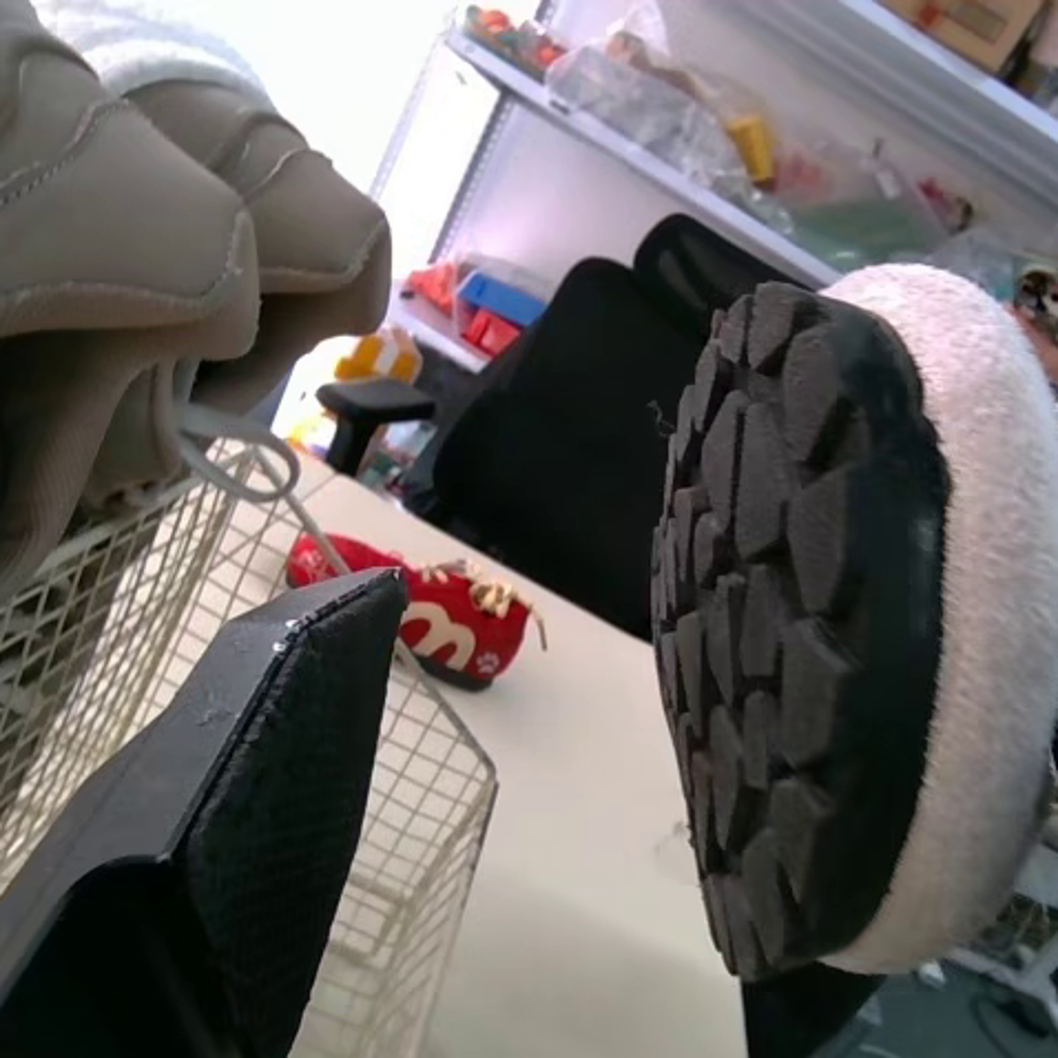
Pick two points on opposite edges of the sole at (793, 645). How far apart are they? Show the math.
Real size ≈ 6.6 cm
Endpoints: (776, 972), (813, 296)
Size in the image = sqrt((813 - 776)^2 + (972 - 296)^2) = 677 px
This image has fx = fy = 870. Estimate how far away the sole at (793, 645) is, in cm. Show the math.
Distance = focal length * real size / size in the image = 870 * 6.6 / 677 = 8.5 cm
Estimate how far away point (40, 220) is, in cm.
13.1
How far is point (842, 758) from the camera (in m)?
0.07
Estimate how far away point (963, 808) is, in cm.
6.9
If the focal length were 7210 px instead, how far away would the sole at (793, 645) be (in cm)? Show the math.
Distance = focal length * real size / size in the image = 7210 * 6.6 / 677 = 70.3 cm
